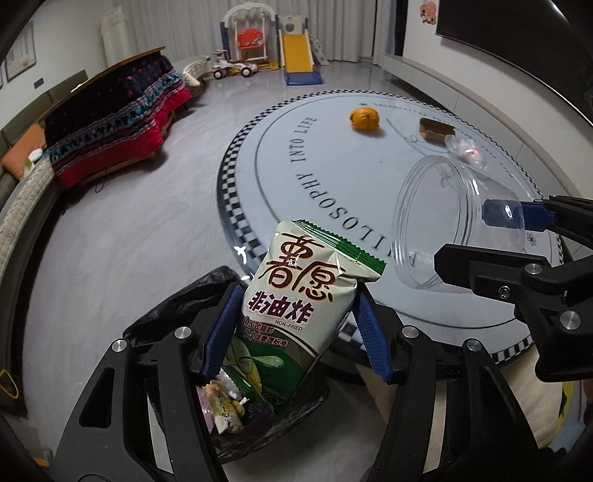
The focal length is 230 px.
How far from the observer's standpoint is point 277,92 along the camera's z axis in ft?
5.974

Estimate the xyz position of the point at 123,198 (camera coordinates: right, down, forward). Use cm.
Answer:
(-97.9, -21.1, 100.1)

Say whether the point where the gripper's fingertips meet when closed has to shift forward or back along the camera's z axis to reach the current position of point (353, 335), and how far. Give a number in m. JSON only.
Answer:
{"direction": "forward", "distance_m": 0.075}

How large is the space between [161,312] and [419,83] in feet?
7.893

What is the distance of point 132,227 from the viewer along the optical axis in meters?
0.870

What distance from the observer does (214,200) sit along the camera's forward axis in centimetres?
95.2

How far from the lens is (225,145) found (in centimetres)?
123.5

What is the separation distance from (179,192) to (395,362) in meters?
1.137

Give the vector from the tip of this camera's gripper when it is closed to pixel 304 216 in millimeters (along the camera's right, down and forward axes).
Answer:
(8, -60, 169)

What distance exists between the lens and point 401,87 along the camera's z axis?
211.2 cm

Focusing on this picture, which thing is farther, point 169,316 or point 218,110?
point 218,110

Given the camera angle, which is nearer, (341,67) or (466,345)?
(466,345)

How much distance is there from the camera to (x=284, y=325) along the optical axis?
9.7 cm

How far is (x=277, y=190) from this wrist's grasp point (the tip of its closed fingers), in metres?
0.228

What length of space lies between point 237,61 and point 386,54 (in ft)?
6.012

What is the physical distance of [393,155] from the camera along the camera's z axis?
1.280ft

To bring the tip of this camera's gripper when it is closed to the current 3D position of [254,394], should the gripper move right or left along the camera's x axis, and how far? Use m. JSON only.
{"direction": "left", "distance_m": 0.022}

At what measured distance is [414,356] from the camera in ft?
0.202

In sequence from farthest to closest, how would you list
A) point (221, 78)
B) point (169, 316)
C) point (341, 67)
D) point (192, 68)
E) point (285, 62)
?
1. point (341, 67)
2. point (221, 78)
3. point (285, 62)
4. point (192, 68)
5. point (169, 316)

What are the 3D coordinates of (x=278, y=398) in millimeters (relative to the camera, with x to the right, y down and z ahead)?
(-9, 79, 91)

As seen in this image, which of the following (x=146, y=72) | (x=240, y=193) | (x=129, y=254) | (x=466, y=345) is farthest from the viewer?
(x=146, y=72)

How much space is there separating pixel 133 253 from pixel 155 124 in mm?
763

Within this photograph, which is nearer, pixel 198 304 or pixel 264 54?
pixel 198 304

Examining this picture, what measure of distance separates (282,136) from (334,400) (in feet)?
2.161

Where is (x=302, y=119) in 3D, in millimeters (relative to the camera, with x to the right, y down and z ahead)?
(10, -270, 480)

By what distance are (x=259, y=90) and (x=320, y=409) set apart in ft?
7.865

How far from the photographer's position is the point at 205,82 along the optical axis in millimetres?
2369
